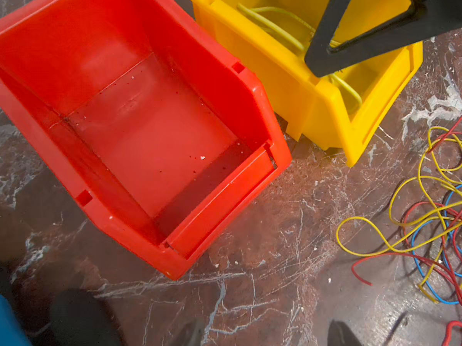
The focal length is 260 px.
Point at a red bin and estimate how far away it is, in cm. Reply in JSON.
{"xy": [246, 79], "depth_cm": 16.2}
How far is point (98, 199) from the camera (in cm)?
13.6
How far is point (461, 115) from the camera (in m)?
0.261
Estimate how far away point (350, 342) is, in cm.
8.0
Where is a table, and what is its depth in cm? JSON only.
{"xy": [256, 279], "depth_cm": 20.7}
